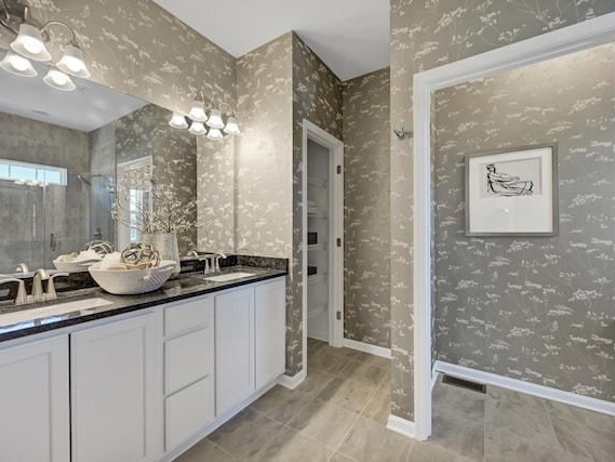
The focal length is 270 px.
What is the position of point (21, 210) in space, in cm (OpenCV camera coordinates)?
(-148, -11, 133)

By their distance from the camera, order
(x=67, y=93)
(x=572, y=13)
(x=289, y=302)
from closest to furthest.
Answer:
(x=572, y=13) → (x=67, y=93) → (x=289, y=302)

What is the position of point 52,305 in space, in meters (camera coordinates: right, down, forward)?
(-1.18, 0.35, 1.20)

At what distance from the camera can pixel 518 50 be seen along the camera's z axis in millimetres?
1346

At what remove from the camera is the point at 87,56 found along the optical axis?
153 centimetres

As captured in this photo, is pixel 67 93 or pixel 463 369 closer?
pixel 67 93

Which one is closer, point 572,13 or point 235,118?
point 572,13

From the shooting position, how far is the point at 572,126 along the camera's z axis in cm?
193

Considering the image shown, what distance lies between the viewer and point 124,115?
1.72m

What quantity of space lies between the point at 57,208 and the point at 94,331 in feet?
2.73

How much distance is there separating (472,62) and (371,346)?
8.07ft

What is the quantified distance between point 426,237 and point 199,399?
1608 mm

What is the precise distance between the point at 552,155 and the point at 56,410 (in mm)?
3140

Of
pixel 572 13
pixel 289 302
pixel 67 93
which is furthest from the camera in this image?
pixel 289 302

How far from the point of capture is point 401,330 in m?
1.70

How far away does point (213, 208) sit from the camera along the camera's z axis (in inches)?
91.2

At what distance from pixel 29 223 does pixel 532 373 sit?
3.43m

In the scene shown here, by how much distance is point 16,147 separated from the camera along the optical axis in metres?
1.33

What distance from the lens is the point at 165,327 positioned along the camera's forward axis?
1332 mm

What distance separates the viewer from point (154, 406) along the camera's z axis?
4.21 ft

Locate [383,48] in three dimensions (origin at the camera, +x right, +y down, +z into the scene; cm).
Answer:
(65, -158, 233)

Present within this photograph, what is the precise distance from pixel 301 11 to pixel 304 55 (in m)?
0.35

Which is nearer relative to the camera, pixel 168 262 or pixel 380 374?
pixel 168 262
